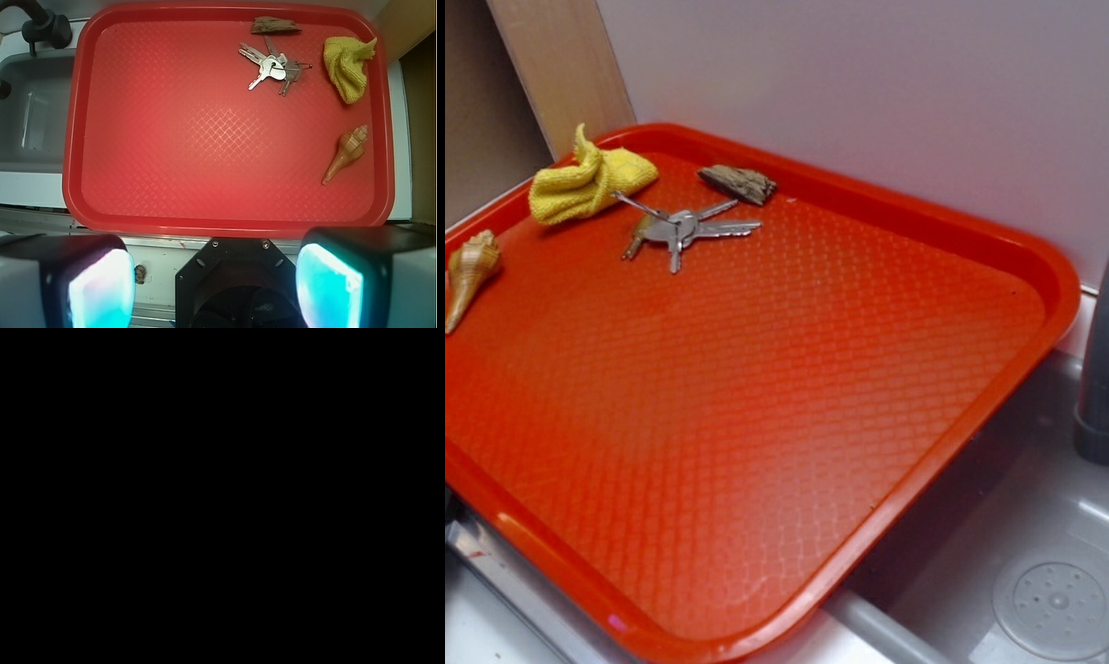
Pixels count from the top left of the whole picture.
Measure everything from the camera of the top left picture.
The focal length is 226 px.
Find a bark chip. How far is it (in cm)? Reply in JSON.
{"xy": [274, 26], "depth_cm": 28.3}
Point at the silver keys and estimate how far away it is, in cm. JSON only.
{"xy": [273, 67], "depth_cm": 28.7}
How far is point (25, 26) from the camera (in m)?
0.280
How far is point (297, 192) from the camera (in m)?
0.275
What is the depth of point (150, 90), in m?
0.293
